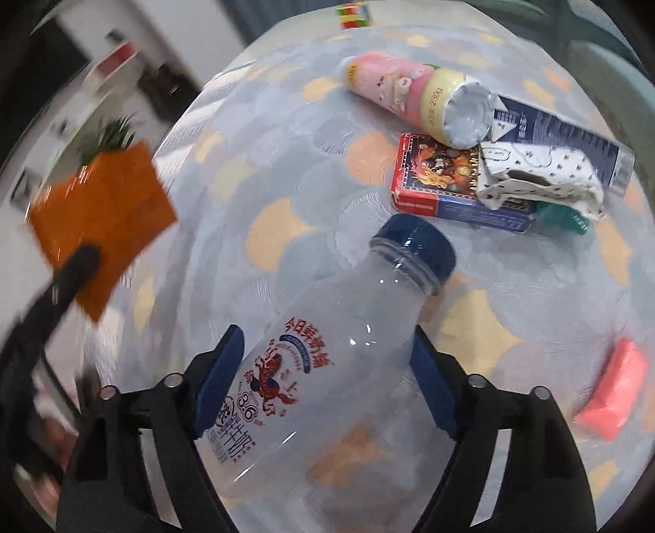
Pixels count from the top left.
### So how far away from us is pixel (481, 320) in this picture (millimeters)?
It's roughly 115 millimeters from the lens.

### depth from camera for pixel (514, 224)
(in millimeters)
Pixel (514, 224) sits about 115 millimeters away.

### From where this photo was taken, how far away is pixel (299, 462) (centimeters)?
11.1 centimeters, roughly.

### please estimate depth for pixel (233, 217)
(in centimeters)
It's about 19.3 centimeters away.

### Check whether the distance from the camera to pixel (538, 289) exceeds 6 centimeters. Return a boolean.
True

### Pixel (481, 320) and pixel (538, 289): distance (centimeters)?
Just about 4.3 centimeters.

